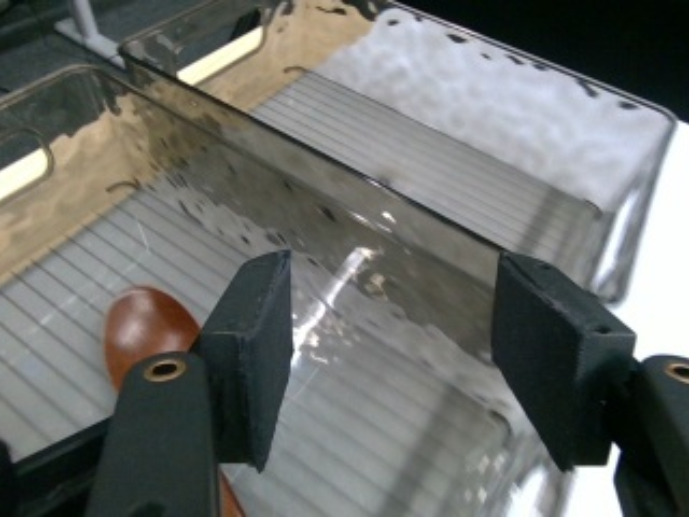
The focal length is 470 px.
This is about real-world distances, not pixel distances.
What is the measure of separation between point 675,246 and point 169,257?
30.9 centimetres

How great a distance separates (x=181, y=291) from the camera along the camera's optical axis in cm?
23.8

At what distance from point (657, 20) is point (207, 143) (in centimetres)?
56.5

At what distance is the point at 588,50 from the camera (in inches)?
22.79

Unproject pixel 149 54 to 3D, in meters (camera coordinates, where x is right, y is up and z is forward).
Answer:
(-0.106, 0.111, 0.256)

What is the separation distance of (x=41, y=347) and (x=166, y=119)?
0.119 meters

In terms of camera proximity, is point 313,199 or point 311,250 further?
point 311,250

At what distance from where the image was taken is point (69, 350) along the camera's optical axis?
0.215 m

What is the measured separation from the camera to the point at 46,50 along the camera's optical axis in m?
1.504

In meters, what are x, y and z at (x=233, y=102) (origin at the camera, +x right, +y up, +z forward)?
(-0.076, 0.107, 0.321)

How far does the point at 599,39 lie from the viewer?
566 mm

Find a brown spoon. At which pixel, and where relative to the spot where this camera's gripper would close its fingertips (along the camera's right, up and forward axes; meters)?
(149, 328), offset (-0.096, -0.023, 0.091)

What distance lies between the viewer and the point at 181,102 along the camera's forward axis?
0.226m

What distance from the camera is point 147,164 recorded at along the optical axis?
0.266 meters

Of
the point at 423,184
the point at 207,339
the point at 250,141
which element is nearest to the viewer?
the point at 207,339

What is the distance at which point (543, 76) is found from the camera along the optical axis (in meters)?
0.275

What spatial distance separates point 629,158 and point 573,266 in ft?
0.237
